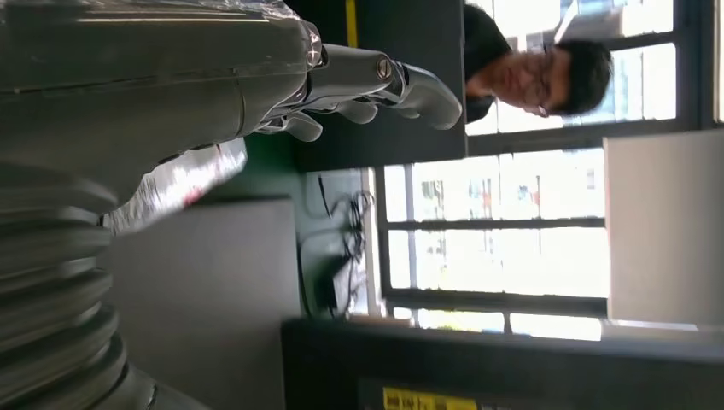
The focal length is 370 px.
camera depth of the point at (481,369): 336 mm.
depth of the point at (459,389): 341 mm.
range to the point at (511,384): 324 mm.
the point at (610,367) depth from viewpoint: 297 mm.
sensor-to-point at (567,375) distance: 309 mm.
